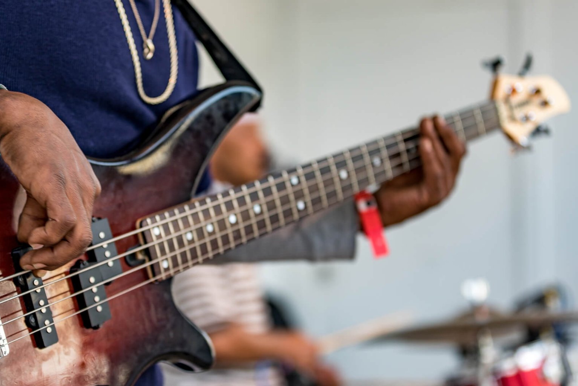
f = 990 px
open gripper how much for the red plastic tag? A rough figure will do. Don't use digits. Three centimetres
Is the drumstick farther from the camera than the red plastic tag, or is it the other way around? The drumstick
